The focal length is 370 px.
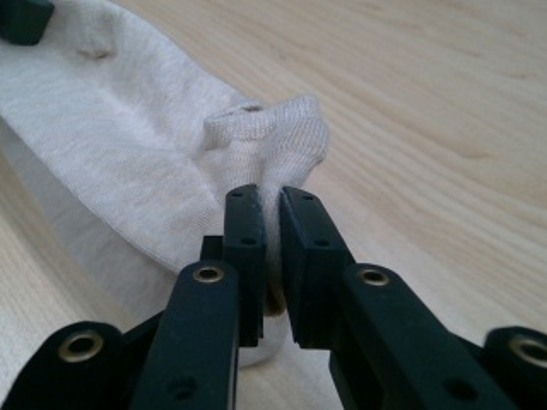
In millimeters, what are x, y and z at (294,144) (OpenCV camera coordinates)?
(6, -17, 108)

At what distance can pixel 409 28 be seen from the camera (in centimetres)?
29.3

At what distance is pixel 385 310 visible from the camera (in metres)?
0.064

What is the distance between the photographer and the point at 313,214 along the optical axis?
8.7 centimetres

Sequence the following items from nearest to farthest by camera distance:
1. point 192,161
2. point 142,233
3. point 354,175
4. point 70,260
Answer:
point 142,233 → point 192,161 → point 70,260 → point 354,175

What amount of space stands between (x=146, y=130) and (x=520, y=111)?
0.230 meters

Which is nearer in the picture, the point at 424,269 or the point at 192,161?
the point at 192,161

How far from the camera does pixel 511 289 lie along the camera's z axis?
16.7cm

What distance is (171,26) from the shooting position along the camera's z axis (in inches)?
10.09

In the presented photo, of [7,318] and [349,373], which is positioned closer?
[349,373]

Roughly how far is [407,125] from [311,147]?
0.136m

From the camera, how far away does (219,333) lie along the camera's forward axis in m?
0.056

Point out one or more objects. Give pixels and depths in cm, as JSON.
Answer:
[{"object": "sock", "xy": [134, 154], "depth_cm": 12.0}]

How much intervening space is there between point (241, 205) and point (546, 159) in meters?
0.206

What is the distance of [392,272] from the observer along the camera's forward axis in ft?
0.245

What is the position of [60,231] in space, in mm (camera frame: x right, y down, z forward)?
(-90, 11, 149)

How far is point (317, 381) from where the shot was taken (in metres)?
0.133

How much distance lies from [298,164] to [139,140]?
0.061 meters
